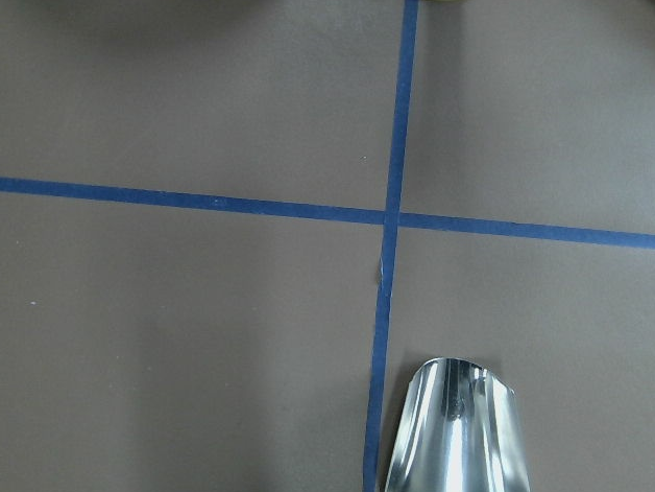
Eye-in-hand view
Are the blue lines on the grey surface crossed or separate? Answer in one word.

Crossed

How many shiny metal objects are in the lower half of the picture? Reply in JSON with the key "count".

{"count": 1}

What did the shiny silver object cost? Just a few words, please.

Can't tell from the photo.

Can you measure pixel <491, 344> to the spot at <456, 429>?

64 millimetres.

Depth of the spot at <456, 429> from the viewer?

325 millimetres.

